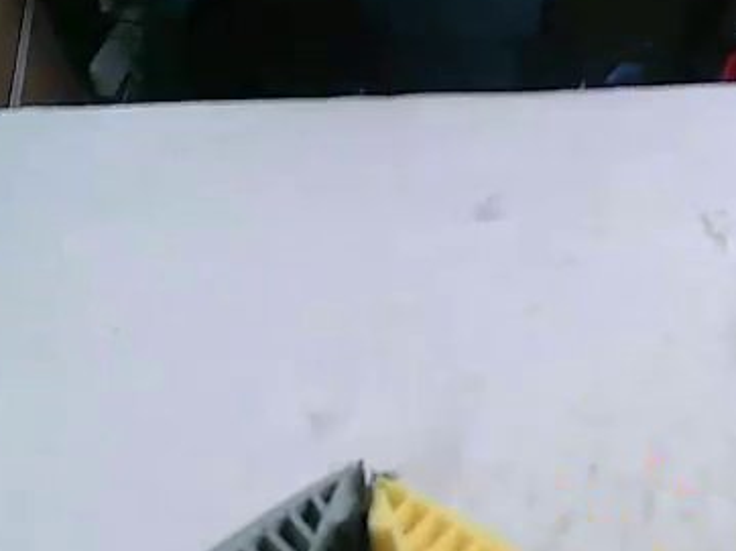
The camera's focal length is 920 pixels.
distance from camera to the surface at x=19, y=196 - 21 inches
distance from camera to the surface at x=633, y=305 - 17 inches
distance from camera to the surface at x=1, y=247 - 20 inches
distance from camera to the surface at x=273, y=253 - 19 inches
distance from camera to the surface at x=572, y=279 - 18 inches
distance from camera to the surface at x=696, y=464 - 15 inches
